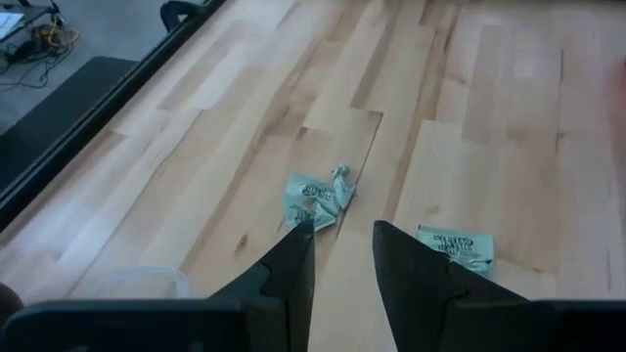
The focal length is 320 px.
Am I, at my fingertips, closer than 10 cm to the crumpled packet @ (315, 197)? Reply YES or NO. NO
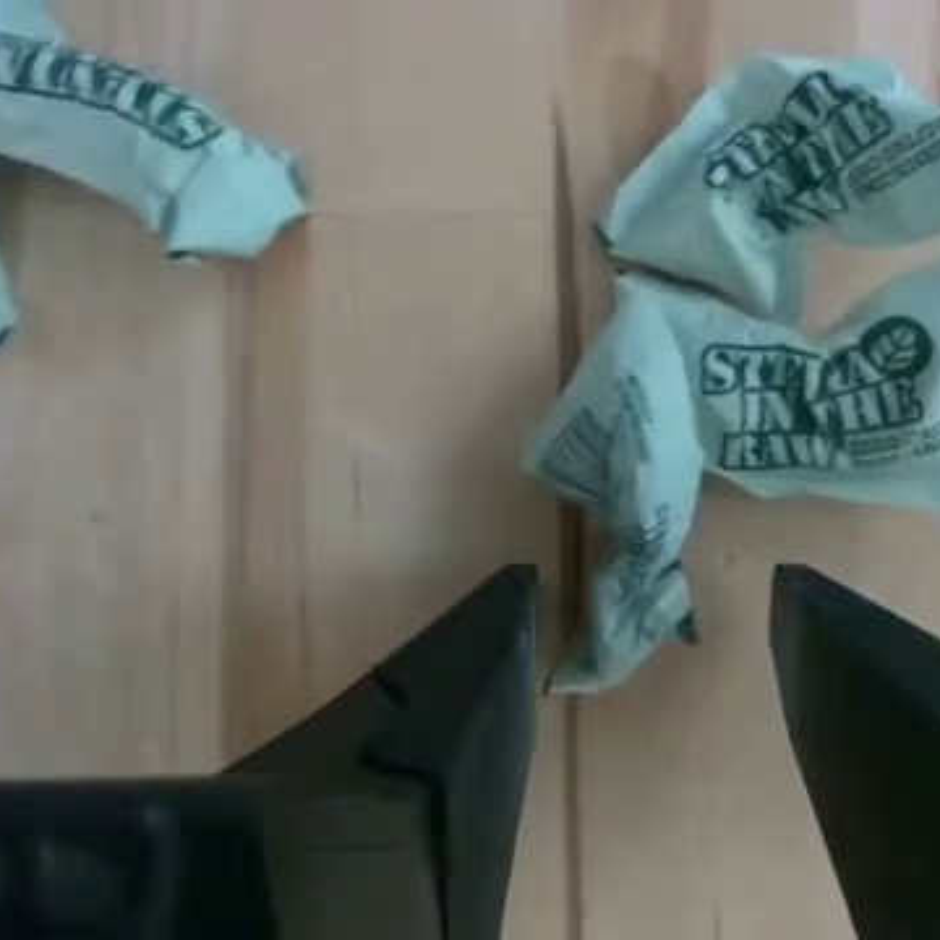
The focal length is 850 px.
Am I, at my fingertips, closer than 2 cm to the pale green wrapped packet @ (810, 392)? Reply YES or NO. NO
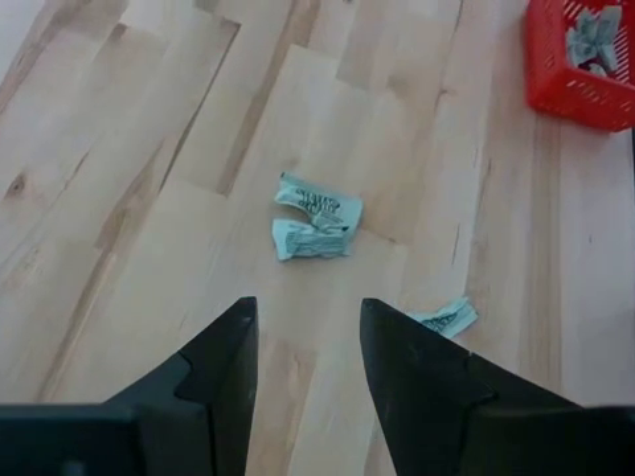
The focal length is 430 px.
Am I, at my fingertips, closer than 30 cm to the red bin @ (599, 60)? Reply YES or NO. NO
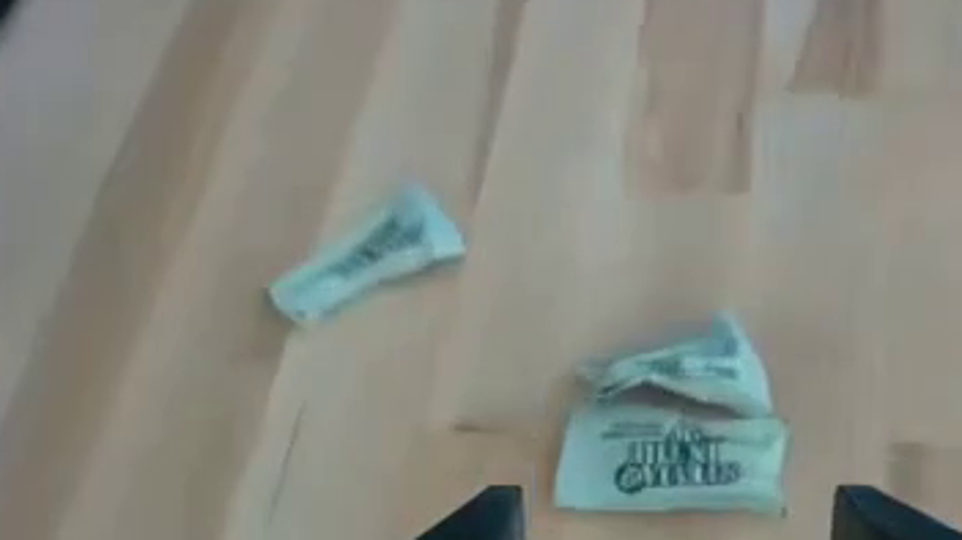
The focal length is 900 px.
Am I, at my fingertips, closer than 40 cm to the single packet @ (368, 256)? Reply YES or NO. YES
